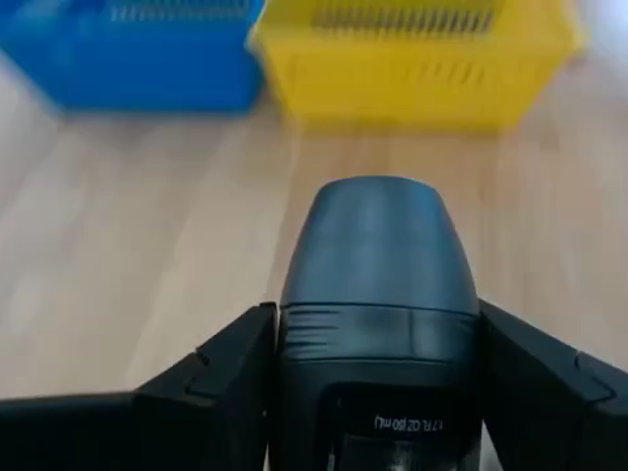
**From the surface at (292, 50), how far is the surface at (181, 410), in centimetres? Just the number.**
19

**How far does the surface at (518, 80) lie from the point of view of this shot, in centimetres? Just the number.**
20

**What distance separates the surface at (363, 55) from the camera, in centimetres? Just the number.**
20

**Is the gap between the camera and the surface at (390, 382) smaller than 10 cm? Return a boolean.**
True

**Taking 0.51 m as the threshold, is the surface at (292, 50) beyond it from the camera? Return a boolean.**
False

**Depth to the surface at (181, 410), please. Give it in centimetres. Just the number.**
5

